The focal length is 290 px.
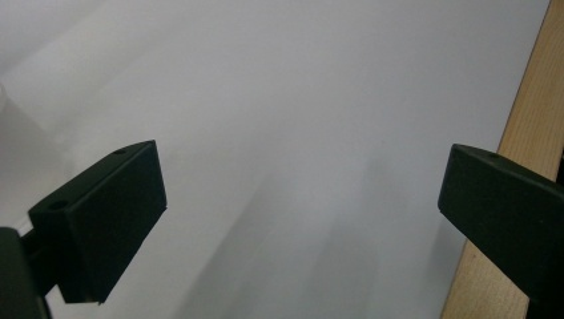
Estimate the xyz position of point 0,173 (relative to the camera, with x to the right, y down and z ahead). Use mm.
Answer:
(-115, 6, 117)

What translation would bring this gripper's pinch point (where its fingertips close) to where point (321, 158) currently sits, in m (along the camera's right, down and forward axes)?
(0.010, -0.002, 0.034)

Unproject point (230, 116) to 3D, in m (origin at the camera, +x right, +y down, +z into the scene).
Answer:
(-0.029, -0.025, 0.165)

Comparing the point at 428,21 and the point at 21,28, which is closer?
the point at 428,21

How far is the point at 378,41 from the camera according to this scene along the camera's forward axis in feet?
0.627

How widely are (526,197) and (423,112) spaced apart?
4.00 inches

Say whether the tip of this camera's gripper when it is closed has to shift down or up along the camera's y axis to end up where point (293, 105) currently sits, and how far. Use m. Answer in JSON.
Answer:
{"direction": "up", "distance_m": 0.033}

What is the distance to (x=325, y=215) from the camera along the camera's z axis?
130 mm

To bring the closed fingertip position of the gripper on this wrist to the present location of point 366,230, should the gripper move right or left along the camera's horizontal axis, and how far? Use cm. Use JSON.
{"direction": "right", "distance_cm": 2.7}

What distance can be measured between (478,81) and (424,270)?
0.118 m

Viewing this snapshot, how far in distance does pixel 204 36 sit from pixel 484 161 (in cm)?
19.2

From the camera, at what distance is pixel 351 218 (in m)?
0.128

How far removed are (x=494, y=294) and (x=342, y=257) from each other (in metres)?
0.057

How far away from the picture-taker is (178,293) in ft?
0.385

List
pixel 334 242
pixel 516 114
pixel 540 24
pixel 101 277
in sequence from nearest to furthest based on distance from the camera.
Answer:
pixel 101 277, pixel 334 242, pixel 516 114, pixel 540 24

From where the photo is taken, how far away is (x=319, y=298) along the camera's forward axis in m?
0.112

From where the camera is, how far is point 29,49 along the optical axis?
0.215 m

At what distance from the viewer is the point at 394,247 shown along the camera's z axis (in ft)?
0.395

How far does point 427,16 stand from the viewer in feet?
0.663

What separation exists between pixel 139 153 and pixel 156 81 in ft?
0.399

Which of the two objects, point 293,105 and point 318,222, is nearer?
point 318,222

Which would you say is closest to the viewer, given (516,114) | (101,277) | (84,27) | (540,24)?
(101,277)

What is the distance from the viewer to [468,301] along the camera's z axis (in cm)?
10.8

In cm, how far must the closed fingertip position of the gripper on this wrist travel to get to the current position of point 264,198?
3.5

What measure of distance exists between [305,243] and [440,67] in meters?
0.137

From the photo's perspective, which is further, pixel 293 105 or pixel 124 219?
pixel 293 105

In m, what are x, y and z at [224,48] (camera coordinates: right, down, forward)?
(-0.040, -0.076, 0.197)
